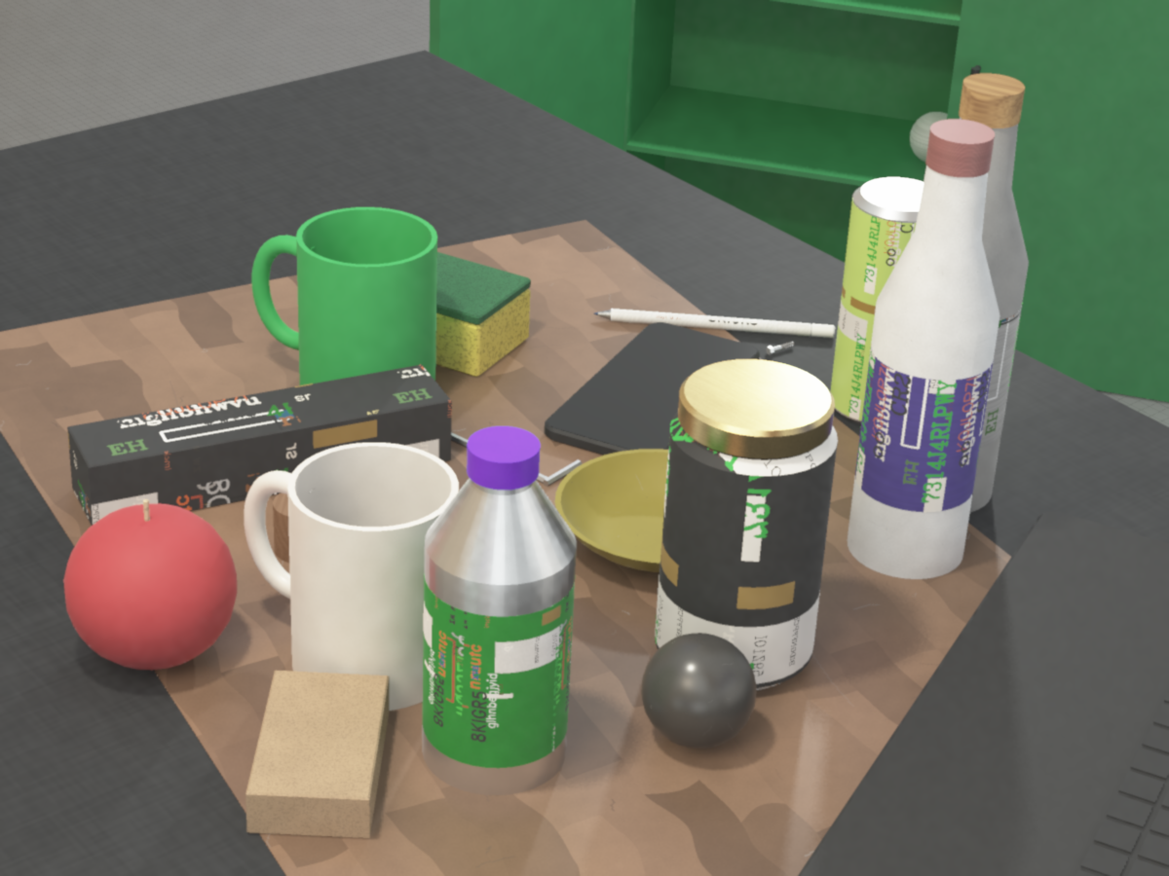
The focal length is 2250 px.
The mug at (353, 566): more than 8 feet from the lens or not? No
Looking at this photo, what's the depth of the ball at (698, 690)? Approximately 3.2 feet.
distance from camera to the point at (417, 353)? Estimated at 4.1 feet.
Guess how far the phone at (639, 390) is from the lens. The phone at (639, 390) sits about 4.2 feet away.
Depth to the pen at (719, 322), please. 4.5 feet from the camera.
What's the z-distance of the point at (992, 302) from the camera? It's 3.6 feet away.
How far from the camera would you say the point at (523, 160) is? It's about 5.2 feet away.
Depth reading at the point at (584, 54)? The point at (584, 54) sits about 9.1 feet away.
